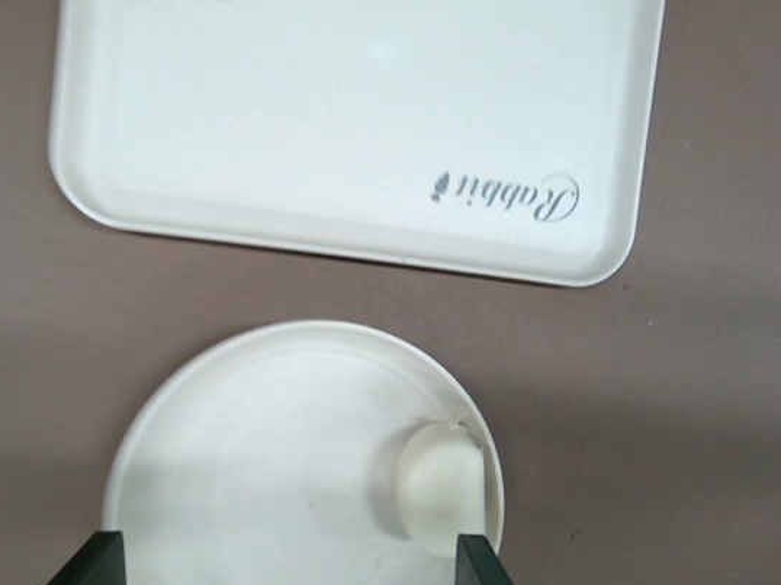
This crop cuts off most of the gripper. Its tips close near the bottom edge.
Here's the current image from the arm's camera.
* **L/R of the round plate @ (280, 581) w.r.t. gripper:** left
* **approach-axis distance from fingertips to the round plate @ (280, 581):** 128mm
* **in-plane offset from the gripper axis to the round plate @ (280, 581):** left by 14mm, down by 70mm
